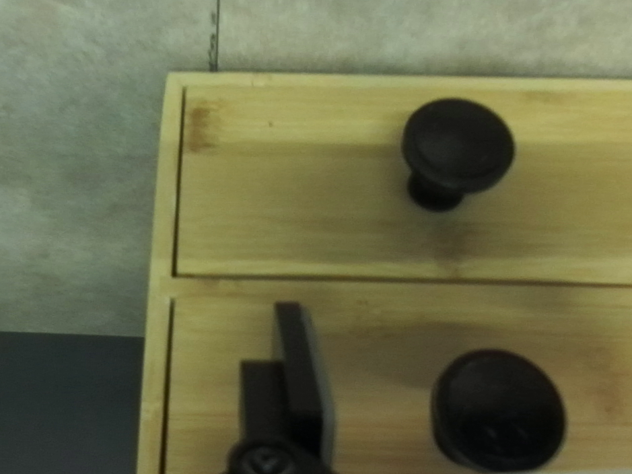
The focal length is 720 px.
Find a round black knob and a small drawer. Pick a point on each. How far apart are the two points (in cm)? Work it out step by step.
Round black knob: at (460, 145), depth ≈ 19.8 cm
Small drawer: at (298, 209), depth ≈ 21.1 cm
Offset across the image ≈ 4.6 cm
Depth offset = 21.1 - 19.8 = 1.3 cm
Total distance = √(offset across the image² + depth offset²) = √(4.6² + 1.3²) = 4.8 cm
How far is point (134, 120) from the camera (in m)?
0.27
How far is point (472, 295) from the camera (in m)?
0.20
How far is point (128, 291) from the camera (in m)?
0.41
